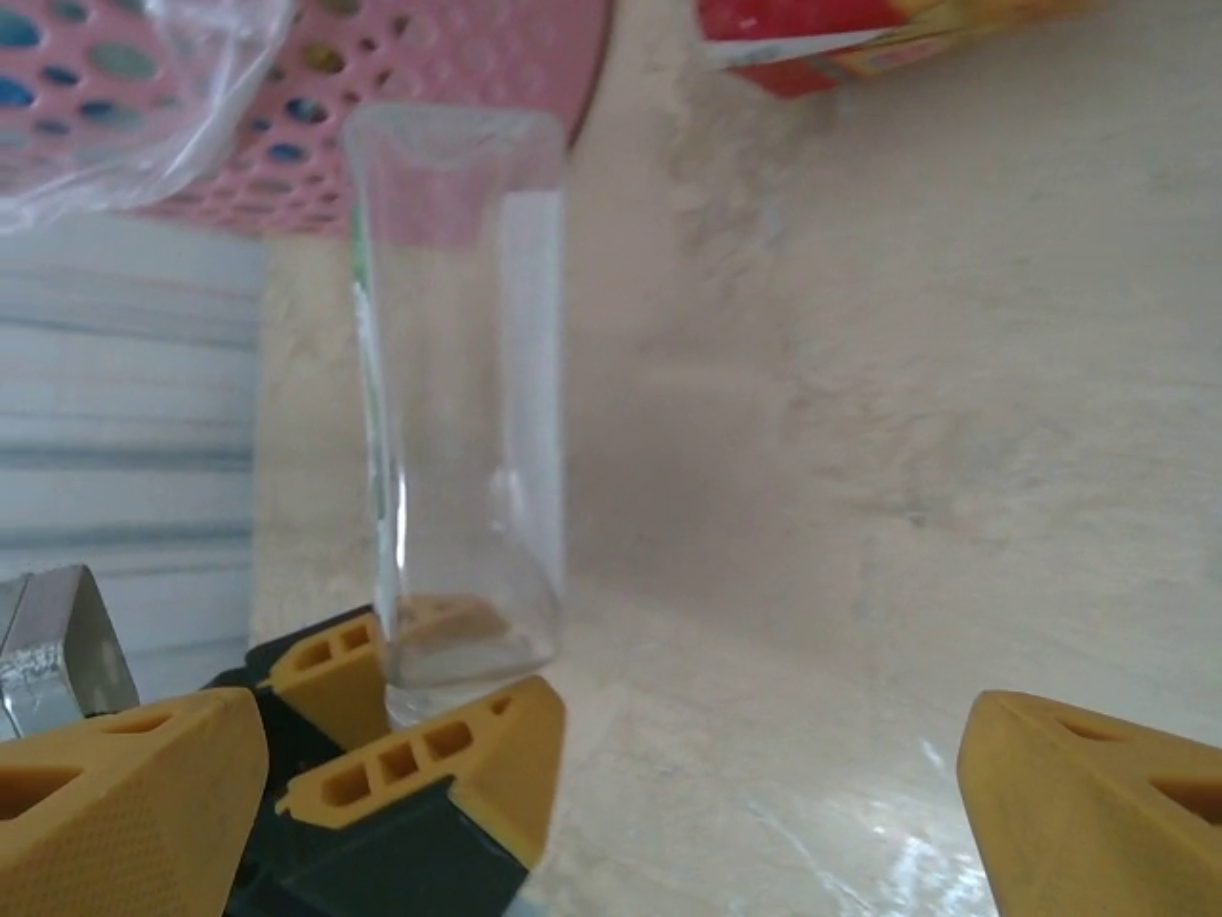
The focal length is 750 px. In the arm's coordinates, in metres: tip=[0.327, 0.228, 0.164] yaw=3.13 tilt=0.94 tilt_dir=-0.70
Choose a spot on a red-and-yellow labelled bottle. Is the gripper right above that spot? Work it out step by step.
Red-and-yellow labelled bottle: at (841, 39)
Going straight down, the gripper lands at: (1036, 612)
Offset right in the image ≈ -0.026 m
Offset up in the image ≈ 0.149 m
Image right, in the arm's axes = (cos(yaw), sin(yaw)) = (cos(3.13), sin(3.13)) = (-1.000, 0.012)
Image up, in the arm's axes = (-sin(yaw), cos(yaw)) = (-0.012, -1.000)
Move = offset right × image right + offset up × image up = -0.026 × (-1.000, 0.012) + 0.149 × (-0.012, -1.000) = (0.024, -0.149) m
New position = tip + move = (0.327, 0.228) + (0.024, -0.149) = (0.351, 0.079) m
Distance to move = √(0.024² + (-0.149)²) = 0.151 m
Lined up (within 0.02 m)? 0.151 ≥ 0.02, so no
